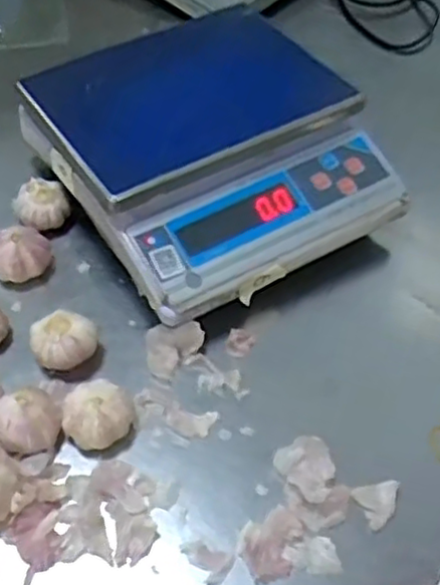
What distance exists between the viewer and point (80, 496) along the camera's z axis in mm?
537

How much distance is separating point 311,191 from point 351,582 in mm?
362

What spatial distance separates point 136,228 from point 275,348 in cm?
16.9

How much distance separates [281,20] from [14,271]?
23.41 inches

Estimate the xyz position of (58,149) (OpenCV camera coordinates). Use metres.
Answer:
(-0.154, -0.136, 0.675)

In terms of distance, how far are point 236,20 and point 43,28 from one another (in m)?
0.311

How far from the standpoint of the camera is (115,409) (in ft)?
1.839

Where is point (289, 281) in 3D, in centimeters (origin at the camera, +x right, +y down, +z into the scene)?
(6.7, -1.0, 68.9)

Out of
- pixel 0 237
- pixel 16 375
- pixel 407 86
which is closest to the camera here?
pixel 16 375

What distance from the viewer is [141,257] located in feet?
2.055

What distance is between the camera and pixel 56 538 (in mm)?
516

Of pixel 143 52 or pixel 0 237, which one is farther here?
pixel 143 52

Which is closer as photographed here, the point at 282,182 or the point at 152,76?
the point at 282,182

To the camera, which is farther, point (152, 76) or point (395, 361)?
point (152, 76)

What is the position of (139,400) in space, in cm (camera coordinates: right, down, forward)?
(-7.1, 9.5, 61.0)

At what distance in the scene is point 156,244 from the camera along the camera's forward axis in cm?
62.8

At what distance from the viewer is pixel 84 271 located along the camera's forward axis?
2.331 feet

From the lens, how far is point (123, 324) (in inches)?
26.22

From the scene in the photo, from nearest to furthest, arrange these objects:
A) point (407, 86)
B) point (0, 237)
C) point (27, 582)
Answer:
point (27, 582), point (0, 237), point (407, 86)

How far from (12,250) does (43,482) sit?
0.784 feet

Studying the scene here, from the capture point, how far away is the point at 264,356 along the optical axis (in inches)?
25.53

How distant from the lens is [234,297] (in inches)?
25.29

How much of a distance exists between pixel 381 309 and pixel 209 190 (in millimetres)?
203
